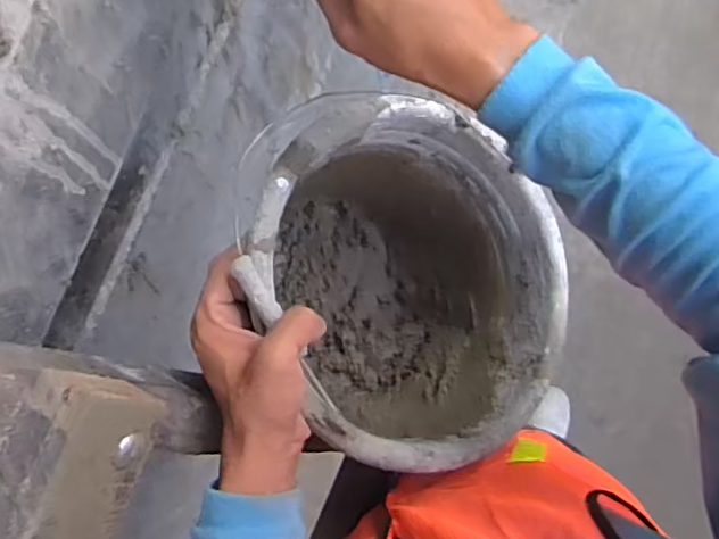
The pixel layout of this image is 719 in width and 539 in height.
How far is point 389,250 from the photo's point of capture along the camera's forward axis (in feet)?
2.355

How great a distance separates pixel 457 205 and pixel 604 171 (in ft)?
0.928

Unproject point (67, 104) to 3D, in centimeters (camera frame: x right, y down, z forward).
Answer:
(-18.0, -10.2, 41.4)

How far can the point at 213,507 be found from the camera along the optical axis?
41.2cm

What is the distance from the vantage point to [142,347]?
2.415ft

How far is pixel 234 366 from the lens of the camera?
42.5 cm

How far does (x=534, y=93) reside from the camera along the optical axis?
357 mm

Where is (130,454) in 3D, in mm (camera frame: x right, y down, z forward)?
(-117, 94, 343)

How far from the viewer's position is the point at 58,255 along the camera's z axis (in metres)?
0.465

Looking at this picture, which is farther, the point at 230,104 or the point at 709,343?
the point at 230,104

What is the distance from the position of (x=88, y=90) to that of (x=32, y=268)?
0.122m

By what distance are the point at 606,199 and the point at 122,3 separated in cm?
31.9

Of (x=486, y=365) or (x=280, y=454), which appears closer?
(x=280, y=454)

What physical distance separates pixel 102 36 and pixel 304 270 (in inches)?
11.98

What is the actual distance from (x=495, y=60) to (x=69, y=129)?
0.266 metres

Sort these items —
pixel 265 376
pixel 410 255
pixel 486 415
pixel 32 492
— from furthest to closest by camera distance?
pixel 410 255 > pixel 486 415 > pixel 265 376 > pixel 32 492

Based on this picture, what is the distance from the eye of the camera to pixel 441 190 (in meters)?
0.628

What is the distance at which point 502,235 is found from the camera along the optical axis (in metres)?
0.617

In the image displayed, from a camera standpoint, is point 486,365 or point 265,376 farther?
point 486,365

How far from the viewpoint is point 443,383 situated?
624 mm

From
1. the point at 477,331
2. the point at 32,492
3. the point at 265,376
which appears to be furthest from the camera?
the point at 477,331

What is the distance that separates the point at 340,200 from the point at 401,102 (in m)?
0.174

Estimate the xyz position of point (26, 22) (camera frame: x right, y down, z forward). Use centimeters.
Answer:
(-17.6, -13.1, 35.6)
